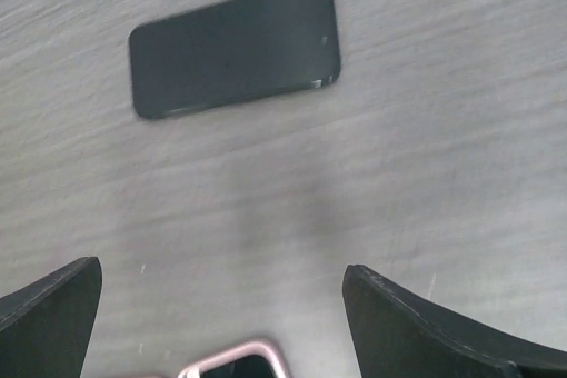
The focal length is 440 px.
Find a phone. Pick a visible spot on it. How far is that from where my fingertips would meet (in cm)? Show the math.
Where the fingertips would meet: at (219, 275), depth: about 14.9 cm
Phone: at (266, 42), depth: about 28.8 cm
Ahead = object depth - fingertip depth = 28.8 - 14.9 = 13.9 cm
Right of the fingertips: about 2.9 cm
Down from the fingertips: about -13.8 cm
Straight-line distance = sqrt(ahead^2 + right^2 + down^2) = sqrt(13.9^2 + 2.9^2 + (-13.8)^2) = 19.8 cm
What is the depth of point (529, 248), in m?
0.243
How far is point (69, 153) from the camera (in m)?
0.337
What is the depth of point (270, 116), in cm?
29.0
